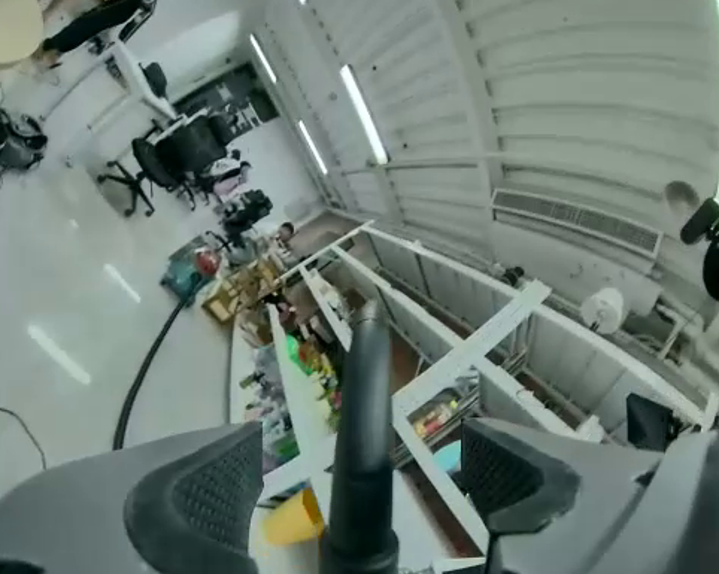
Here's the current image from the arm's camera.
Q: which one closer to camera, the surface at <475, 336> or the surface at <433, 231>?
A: the surface at <475, 336>
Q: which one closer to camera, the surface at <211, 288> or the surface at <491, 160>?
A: the surface at <491, 160>
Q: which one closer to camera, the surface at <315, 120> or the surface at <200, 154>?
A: the surface at <200, 154>
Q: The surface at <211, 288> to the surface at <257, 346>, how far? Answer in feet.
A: roughly 3.1 feet
